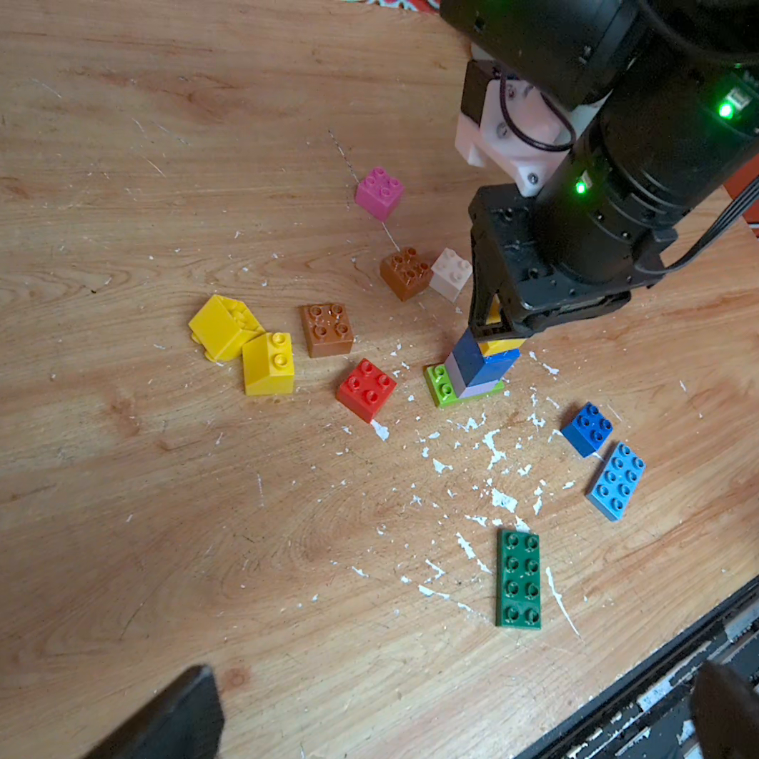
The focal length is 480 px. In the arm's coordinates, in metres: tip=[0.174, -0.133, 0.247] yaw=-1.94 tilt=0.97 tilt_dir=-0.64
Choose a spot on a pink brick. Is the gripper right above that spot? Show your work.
Pink brick: pixel (380, 189)
Spot straight below the gripper: (315, 670)
Offset right in the image ≈ 0.013 m
Offset up in the image ≈ 0.361 m
Image right, in the arm's axes = (cos(yaw), sin(yaw)) = (cos(-1.94), sin(-1.94)) = (-0.361, -0.933)
Image up, in the arm's axes = (-sin(yaw), cos(yaw)) = (0.933, -0.361)
Move = offset right * image right + offset up * image up = 0.013 * (-0.361, -0.933) + 0.361 * (0.933, -0.361) = (0.332, -0.142) m
New position = tip + move = (0.174, -0.133) + (0.332, -0.142) = (0.506, -0.275) m
Distance to move = sqrt(0.332^2 + (-0.142)^2) = 0.361 m
Lined up (within 0.02 m)? 0.361 >= 0.02, so no
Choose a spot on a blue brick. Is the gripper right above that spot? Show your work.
Blue brick: pixel (623, 472)
Spot straight below the gripper: (315, 670)
Offset right in the image ≈ 0.245 m
Offset up in the image ≈ 0.143 m
Image right, in the arm's axes = (cos(yaw), sin(yaw)) = (cos(-1.94), sin(-1.94)) = (-0.361, -0.933)
Image up, in the arm's axes = (-sin(yaw), cos(yaw)) = (0.933, -0.361)
Move = offset right * image right + offset up * image up = 0.245 * (-0.361, -0.933) + 0.143 * (0.933, -0.361) = (0.045, -0.280) m
New position = tip + move = (0.174, -0.133) + (0.045, -0.280) = (0.219, -0.413) m
Distance to move = sqrt(0.045^2 + (-0.280)^2) = 0.284 m
Lined up (within 0.02 m)? 0.284 >= 0.02, so no
